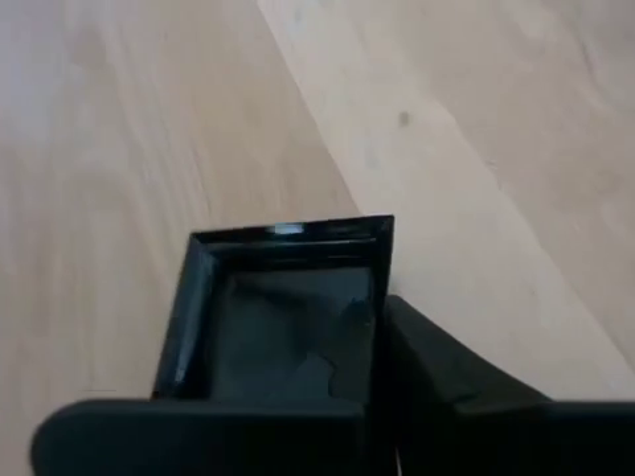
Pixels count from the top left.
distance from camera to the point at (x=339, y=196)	15.2 cm
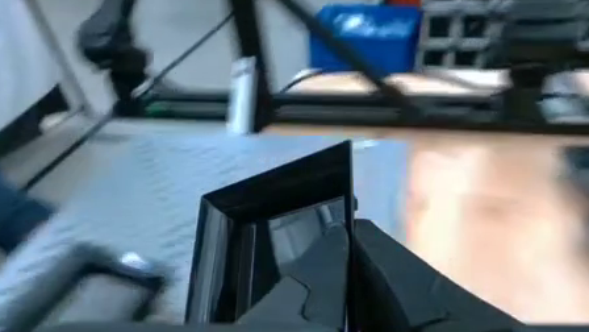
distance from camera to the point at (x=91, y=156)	218.7 cm
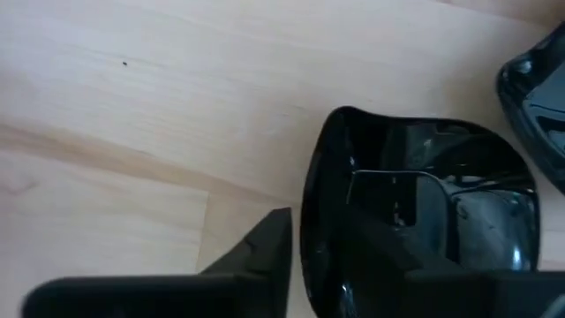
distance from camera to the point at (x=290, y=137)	11.9 cm
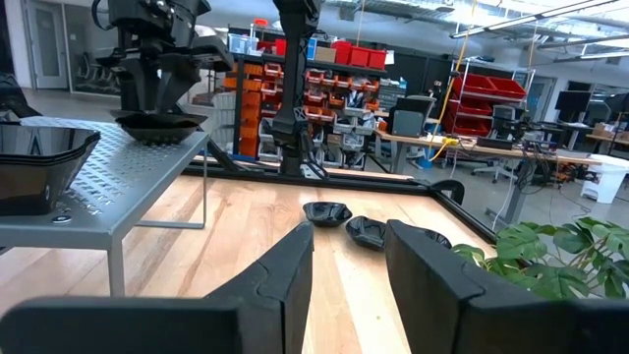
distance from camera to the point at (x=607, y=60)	430.0 cm
